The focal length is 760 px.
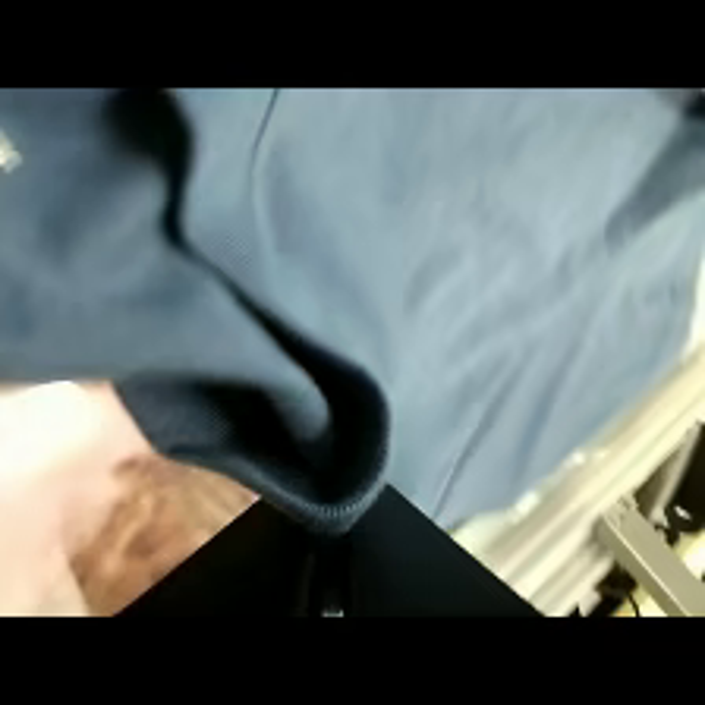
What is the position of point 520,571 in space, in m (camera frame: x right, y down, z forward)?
(0.118, 0.128, 0.465)

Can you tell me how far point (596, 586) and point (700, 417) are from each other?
166mm

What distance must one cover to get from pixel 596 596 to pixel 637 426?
17.8 centimetres

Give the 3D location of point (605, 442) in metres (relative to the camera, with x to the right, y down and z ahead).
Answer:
(0.187, 0.053, 0.511)

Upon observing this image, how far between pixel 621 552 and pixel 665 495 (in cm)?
16.4

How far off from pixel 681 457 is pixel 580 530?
0.485 ft

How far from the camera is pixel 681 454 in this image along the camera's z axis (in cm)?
58.0

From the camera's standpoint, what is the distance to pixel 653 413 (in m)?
0.534

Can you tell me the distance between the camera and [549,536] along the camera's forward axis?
477 millimetres

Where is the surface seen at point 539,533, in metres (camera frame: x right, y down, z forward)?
(0.131, 0.105, 0.471)

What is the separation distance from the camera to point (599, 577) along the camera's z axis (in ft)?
2.016

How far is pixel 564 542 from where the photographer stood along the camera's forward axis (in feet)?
1.584

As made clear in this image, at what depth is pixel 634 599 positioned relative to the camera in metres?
0.614

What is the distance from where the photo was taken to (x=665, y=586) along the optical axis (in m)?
0.461

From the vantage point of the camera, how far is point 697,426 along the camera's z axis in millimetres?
559

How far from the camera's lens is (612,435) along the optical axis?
1.677 feet
